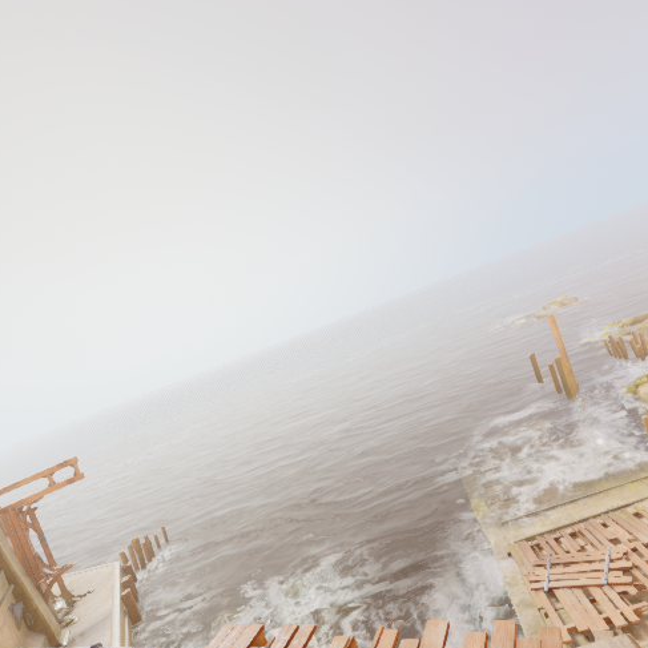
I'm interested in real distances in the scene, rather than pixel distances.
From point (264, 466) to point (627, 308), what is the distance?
42.7 m

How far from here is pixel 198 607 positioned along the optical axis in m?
20.9

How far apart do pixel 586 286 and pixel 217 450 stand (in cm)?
6593

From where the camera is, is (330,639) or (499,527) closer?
(330,639)

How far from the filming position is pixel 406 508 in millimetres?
21991

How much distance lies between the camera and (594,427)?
2227cm

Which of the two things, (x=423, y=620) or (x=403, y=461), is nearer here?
(x=423, y=620)

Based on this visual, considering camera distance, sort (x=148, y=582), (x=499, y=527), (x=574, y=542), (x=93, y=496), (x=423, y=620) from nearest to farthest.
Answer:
(x=574, y=542) → (x=423, y=620) → (x=499, y=527) → (x=148, y=582) → (x=93, y=496)

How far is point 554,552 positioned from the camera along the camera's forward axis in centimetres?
1257

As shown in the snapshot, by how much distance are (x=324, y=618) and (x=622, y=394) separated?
20577mm

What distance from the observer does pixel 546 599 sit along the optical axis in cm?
1060

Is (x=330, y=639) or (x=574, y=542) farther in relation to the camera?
(x=330, y=639)

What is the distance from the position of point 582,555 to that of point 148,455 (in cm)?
7619

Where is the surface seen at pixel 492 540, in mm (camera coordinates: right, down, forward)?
(6202, 7978, 15056)

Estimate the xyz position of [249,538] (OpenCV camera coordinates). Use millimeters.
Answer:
(-4474, 13226, 26303)

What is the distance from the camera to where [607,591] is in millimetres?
9977

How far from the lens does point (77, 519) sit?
162 ft

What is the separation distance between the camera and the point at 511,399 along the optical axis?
3162cm

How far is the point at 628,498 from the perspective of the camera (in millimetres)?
14149

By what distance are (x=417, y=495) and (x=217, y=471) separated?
94.0ft

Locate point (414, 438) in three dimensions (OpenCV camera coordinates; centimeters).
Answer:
(696, 882, 3183)

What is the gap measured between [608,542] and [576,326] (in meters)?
40.1

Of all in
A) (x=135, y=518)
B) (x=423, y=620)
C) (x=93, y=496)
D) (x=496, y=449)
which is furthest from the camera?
(x=93, y=496)
